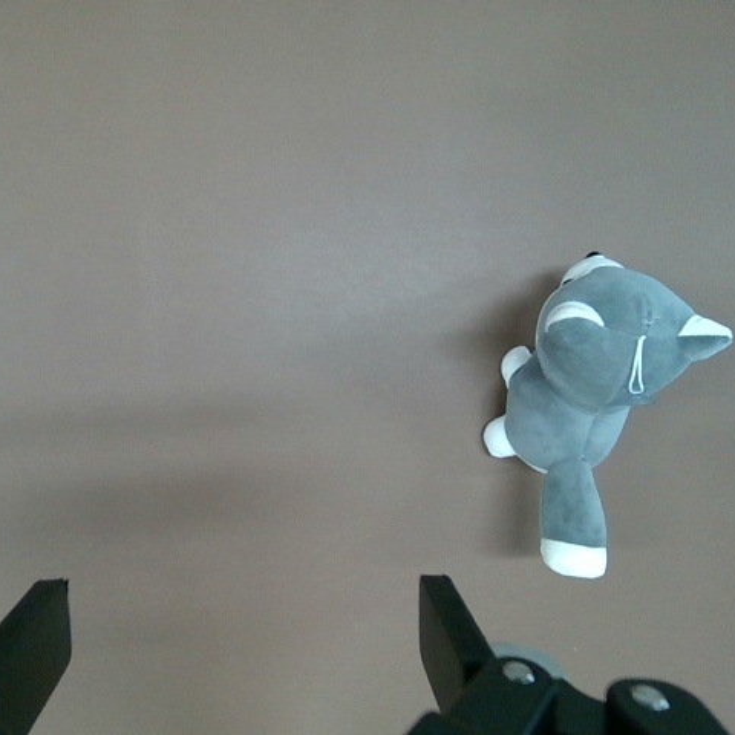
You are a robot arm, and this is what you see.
Question: lateral delta fingertips to the ear seen at (703, 336)
(Unit: cm) Round it.
Answer: 33 centimetres right.

Question: Forward gap along the tool axis between gripper tips and the ear seen at (703, 336)? (Unit: cm) Round it.
Answer: 28 centimetres.

